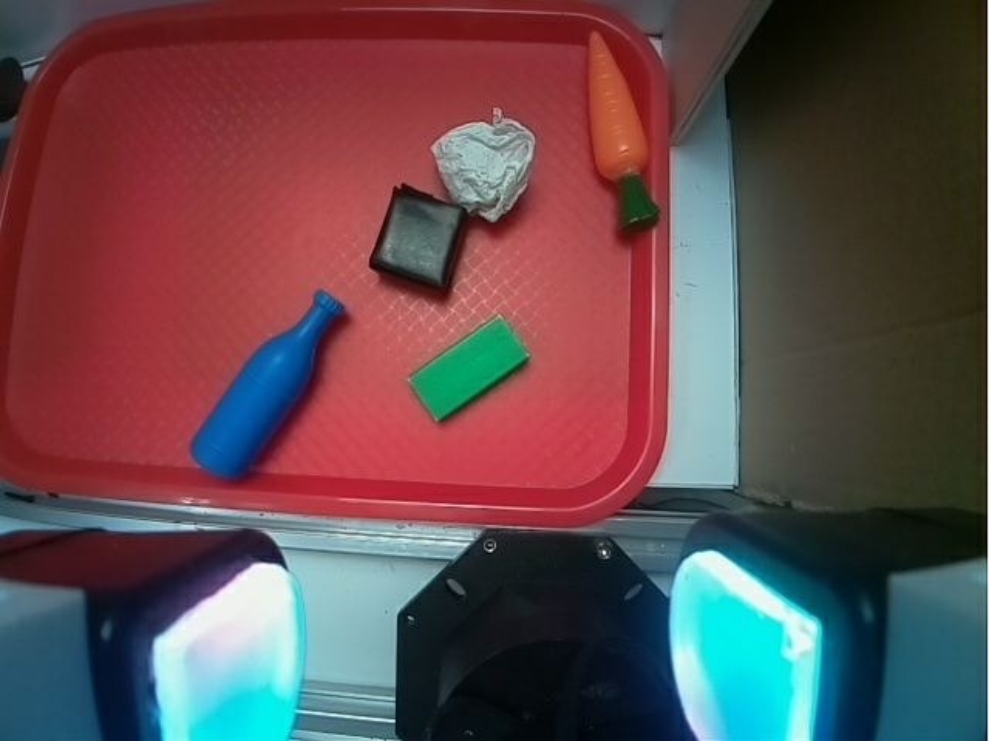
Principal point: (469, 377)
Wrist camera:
- Report the vector from the camera to the bottle as three numbers in mm, with axes x right, y down, z forward.
= -105, 5, 262
